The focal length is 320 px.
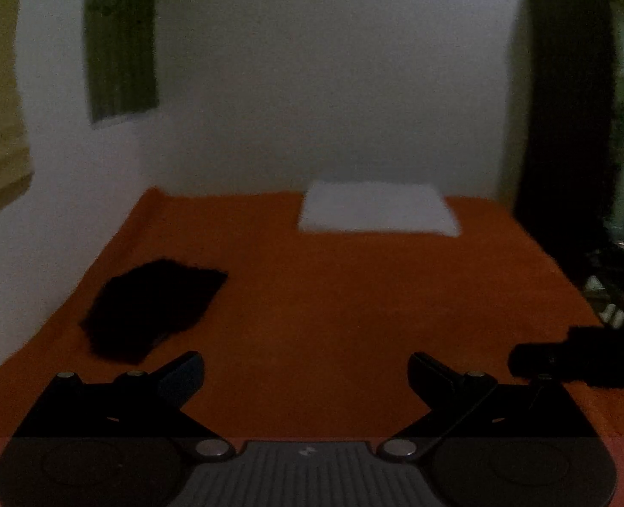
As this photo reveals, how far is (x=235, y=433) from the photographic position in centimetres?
48.9

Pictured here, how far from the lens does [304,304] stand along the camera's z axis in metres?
0.79

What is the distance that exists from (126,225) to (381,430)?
1.14 metres

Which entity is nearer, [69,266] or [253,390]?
[253,390]

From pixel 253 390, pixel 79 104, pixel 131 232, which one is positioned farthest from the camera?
pixel 131 232

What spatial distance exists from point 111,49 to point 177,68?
407mm

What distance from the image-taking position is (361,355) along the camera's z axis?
654 millimetres

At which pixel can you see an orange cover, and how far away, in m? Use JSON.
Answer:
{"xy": [353, 308], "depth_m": 0.777}

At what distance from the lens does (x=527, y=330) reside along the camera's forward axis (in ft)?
2.29

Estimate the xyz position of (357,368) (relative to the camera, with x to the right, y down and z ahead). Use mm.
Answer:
(93, 233, 627)

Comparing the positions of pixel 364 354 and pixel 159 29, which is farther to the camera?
pixel 159 29

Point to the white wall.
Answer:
[310, 90]

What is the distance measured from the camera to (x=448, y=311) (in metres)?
0.77

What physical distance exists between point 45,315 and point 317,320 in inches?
30.92

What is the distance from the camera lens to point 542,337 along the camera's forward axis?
671mm

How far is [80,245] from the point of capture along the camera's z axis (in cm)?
87.7

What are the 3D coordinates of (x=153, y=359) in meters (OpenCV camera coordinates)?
(-0.351, 0.227, 0.622)

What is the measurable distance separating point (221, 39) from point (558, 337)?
5.702 ft

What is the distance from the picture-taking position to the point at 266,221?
116.7cm
